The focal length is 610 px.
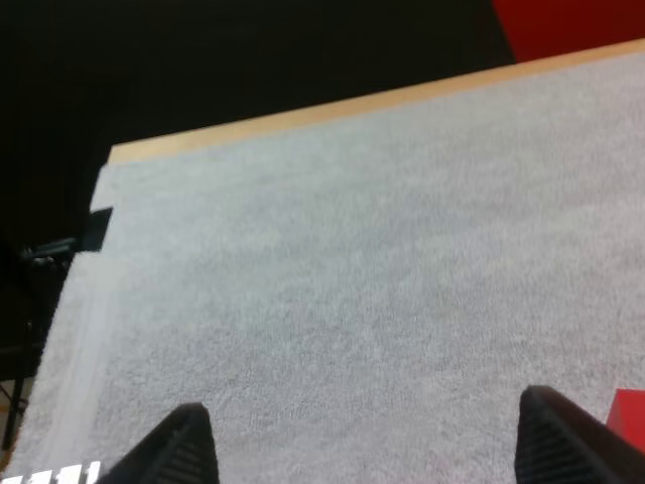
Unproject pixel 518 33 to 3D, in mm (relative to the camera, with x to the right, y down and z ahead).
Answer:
(305, -365, 1030)

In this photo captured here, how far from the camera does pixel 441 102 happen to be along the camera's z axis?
69.8 cm

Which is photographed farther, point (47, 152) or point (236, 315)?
point (47, 152)

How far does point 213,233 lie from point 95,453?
0.759 feet

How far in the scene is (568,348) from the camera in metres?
0.416

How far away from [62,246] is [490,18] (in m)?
0.750

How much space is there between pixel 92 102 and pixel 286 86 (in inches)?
12.34

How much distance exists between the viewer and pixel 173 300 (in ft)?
1.707

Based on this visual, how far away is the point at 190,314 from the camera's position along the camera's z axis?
50.5 cm

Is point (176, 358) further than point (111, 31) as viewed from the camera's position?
No

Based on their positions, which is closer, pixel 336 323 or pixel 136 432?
pixel 136 432

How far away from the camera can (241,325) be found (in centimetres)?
48.6

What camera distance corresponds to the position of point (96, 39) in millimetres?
941

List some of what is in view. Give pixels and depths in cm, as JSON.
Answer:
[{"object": "red cube", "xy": [630, 415], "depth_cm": 29.0}]

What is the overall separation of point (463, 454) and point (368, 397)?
7.3 centimetres

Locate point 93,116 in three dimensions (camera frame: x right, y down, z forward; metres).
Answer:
(-0.396, -0.223, 1.011)

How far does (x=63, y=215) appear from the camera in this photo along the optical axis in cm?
111.6

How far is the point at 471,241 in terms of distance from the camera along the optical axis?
51.3 centimetres
